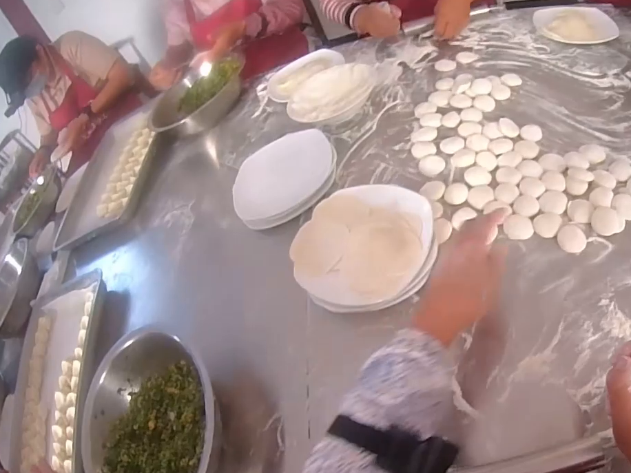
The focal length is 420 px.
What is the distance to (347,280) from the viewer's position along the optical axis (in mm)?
500

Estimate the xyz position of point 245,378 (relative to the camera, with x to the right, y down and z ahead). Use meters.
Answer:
(-0.104, 0.187, 0.555)

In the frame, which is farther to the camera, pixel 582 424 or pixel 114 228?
pixel 114 228

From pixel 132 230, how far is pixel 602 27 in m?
1.051

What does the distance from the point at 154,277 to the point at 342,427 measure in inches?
22.37

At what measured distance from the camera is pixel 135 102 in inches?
56.94

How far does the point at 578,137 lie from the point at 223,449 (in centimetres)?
67.2

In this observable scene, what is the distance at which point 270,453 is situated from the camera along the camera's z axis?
1.552 ft

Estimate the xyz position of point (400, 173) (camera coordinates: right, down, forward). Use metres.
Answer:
(0.124, -0.096, 0.620)

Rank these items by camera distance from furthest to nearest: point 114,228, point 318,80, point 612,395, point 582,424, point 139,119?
point 139,119 > point 114,228 > point 318,80 > point 582,424 > point 612,395

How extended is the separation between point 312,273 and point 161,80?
0.764 meters

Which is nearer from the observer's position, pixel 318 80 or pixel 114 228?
pixel 318 80

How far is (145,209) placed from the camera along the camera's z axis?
2.923 feet

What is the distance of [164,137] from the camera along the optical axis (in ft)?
3.271

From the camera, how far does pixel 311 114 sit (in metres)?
0.738

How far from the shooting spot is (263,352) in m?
0.558

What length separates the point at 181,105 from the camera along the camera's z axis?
1.040m

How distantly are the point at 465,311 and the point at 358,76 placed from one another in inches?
21.76

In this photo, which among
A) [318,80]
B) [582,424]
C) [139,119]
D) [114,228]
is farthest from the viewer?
[139,119]

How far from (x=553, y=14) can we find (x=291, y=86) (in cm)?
56.9

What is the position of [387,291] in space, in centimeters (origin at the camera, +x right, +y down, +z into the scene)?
(8.1, 6.3, 47.4)

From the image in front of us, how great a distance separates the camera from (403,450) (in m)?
0.279
